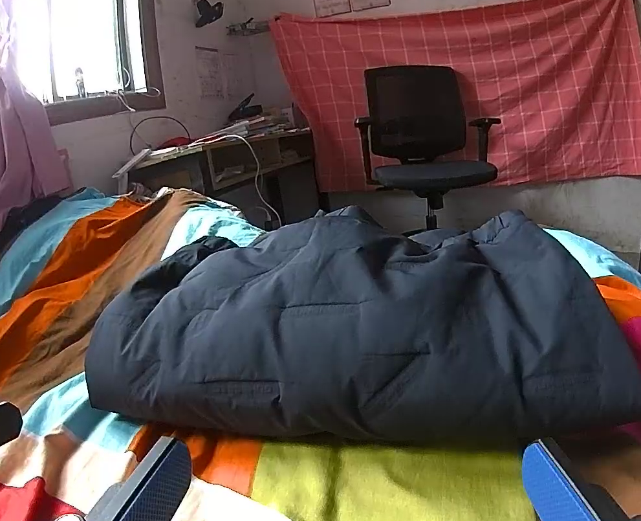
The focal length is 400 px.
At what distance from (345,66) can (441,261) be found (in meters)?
1.809

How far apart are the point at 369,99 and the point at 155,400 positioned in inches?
66.86

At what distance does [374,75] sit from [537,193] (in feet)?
3.232

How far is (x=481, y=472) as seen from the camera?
24.0 centimetres

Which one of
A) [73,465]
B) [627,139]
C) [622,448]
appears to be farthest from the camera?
[627,139]

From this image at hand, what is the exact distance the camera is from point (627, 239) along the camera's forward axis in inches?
65.11

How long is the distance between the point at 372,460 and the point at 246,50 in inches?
88.15

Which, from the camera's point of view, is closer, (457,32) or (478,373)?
(478,373)

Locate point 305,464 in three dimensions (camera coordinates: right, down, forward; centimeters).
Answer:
(-1.4, 15.6, 27.9)

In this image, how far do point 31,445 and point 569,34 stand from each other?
2.298 m

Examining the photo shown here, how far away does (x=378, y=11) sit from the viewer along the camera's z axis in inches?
69.21

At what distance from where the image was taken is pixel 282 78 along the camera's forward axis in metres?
1.997

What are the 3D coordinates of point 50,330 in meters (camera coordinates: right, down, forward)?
(-0.475, 0.098, 0.573)

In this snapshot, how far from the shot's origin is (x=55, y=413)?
382 millimetres

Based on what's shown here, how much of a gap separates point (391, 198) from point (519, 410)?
190.7cm

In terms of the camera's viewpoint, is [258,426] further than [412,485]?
Yes

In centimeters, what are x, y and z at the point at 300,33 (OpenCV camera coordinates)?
(-12.8, -118.8, 183.8)

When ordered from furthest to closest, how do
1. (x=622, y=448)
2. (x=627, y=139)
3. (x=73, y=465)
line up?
1. (x=627, y=139)
2. (x=73, y=465)
3. (x=622, y=448)

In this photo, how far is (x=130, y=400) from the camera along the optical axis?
32.9 cm

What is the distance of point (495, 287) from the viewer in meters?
0.295

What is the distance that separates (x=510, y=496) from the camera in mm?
214

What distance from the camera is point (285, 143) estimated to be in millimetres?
1695

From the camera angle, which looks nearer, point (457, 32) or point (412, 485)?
point (412, 485)
